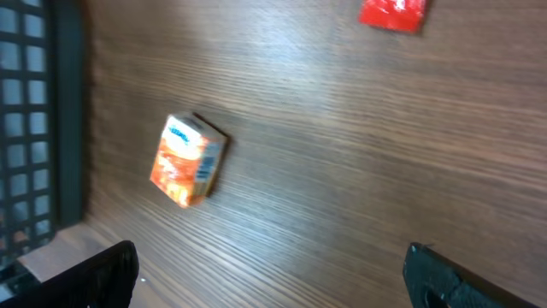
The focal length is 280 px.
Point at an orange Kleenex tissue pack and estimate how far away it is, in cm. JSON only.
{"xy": [192, 142], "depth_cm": 22.7}
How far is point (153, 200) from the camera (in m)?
0.313
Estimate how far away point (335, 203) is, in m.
0.204
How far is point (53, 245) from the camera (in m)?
0.478
